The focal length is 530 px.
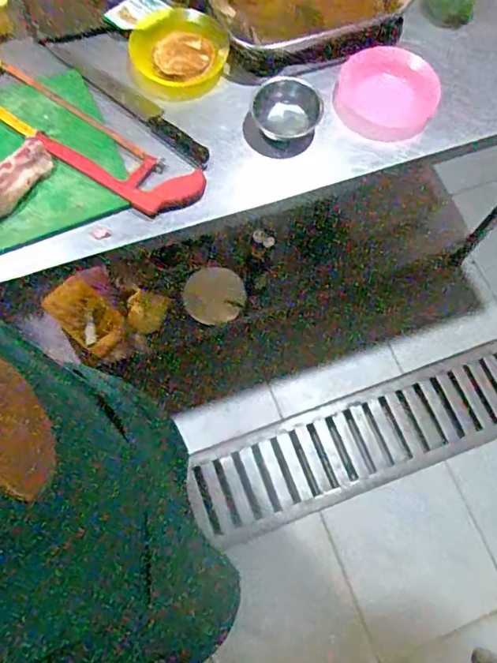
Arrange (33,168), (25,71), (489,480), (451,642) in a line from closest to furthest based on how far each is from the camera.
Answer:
1. (33,168)
2. (25,71)
3. (451,642)
4. (489,480)

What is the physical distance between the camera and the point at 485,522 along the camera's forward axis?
1.451 metres

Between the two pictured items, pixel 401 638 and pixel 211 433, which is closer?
pixel 401 638

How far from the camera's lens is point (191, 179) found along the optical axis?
85.9 cm

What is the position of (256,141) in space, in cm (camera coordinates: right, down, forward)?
(1.4, -32.0, 88.9)

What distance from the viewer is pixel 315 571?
1.403m

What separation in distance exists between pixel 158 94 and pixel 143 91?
0.027 metres

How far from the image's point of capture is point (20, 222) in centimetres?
82.5

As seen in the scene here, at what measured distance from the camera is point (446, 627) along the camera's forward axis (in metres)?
1.302

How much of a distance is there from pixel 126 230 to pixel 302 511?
98.0 cm

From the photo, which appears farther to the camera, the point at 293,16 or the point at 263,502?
the point at 263,502

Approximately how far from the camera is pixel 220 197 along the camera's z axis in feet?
2.838

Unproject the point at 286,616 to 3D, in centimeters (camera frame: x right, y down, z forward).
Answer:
(10.1, 75.2, 139.1)

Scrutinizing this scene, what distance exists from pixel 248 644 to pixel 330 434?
1.968 ft

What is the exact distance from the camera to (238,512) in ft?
4.822

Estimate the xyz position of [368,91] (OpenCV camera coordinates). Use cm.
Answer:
(20.8, -41.5, 91.0)

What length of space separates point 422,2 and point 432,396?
41.65 inches

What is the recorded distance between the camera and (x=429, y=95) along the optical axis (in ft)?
2.948

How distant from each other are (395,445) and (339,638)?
1.746 feet

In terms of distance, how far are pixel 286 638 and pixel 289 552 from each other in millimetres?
208

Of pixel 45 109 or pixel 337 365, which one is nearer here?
pixel 45 109

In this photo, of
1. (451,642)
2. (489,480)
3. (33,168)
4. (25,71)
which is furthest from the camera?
(489,480)

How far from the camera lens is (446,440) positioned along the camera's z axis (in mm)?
1546
